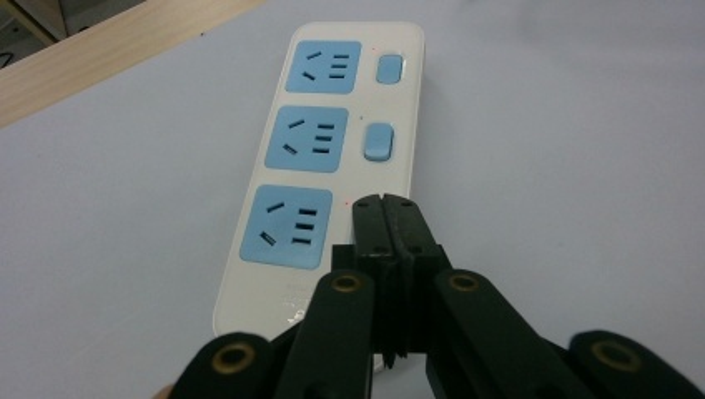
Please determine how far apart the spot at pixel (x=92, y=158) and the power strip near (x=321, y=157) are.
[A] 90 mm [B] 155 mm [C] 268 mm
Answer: B
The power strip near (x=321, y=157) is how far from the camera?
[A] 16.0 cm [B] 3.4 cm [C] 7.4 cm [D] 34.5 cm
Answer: A
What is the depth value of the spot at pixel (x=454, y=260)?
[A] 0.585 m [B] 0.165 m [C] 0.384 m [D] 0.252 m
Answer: B
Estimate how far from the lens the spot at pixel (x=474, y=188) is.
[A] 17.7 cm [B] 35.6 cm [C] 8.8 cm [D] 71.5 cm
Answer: A
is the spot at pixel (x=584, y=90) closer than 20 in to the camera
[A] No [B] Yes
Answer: B
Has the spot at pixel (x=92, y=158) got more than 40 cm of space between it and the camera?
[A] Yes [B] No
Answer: B
